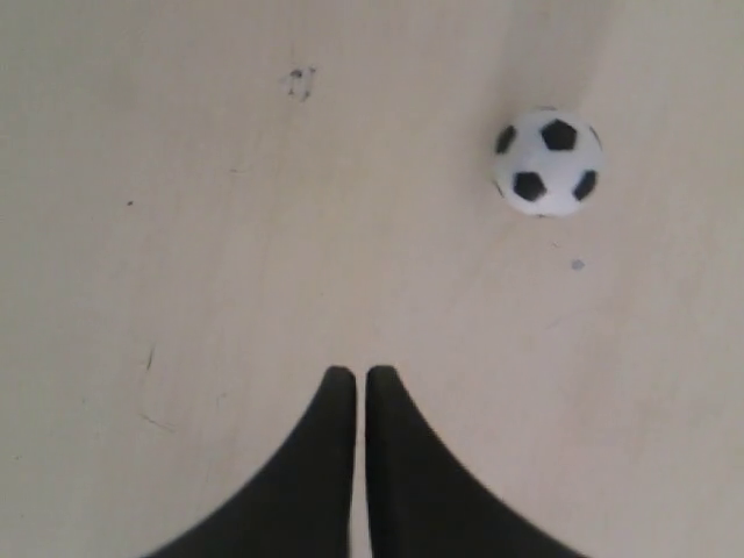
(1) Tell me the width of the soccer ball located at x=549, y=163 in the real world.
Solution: 3.2 centimetres
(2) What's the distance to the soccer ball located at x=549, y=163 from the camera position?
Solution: 17.8 centimetres
